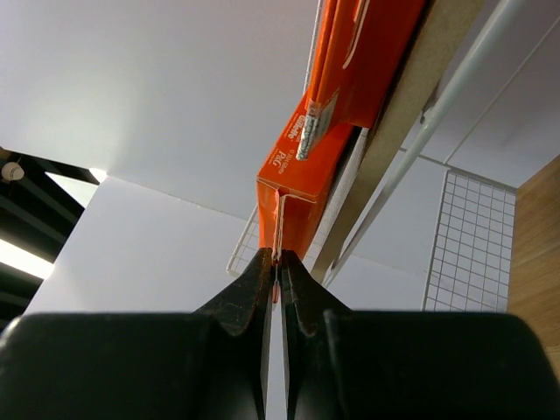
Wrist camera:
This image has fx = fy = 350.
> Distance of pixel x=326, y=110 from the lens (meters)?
0.097 meters.
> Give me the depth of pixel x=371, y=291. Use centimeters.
71.7 centimeters.
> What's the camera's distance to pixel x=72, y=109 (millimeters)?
575 millimeters.
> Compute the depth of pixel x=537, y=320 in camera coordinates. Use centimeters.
24.8 centimeters.
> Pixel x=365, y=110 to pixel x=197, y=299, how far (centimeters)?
67.3 centimeters.
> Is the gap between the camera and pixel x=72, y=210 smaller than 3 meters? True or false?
True.
